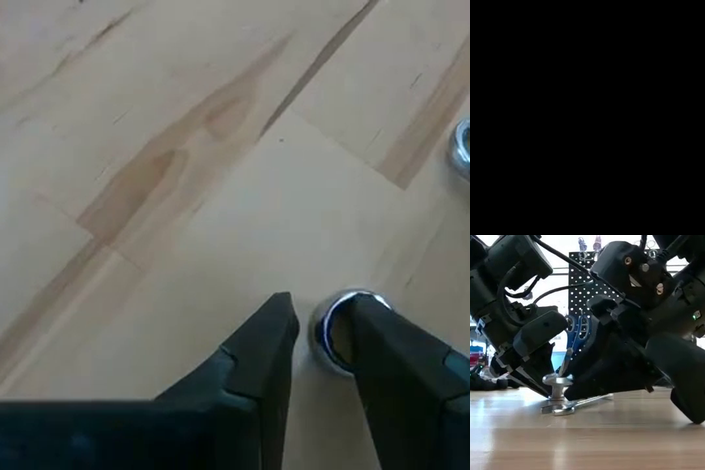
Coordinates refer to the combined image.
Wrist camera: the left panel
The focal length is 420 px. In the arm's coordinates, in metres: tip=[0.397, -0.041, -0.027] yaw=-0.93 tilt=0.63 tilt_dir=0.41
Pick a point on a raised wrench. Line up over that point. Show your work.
Raised wrench: pixel (347, 324)
Going straight down, the gripper lands at: (316, 314)
Gap right in the image ≈ 0.005 m
Gap up in the image ≈ -0.004 m
Image right, in the arm's axes = (cos(yaw), sin(yaw)) = (cos(-0.93), sin(-0.93)) = (0.598, -0.802)
Image up, in the arm's axes = (-sin(yaw), cos(yaw)) = (0.802, 0.598)
Move = gap right * image right + gap up * image up = 0.005 * (0.598, -0.802) + (-0.004) * (0.802, 0.598) = (0.000, -0.006) m
Target = tip + move = (0.397, -0.041) + (0.000, -0.006) = (0.397, -0.047) m
Length of the move = sqrt(0.000^2 + (-0.006)^2) = 0.006 m
Lined up already (within 0.02 m)? 0.006 < 0.02, so yes
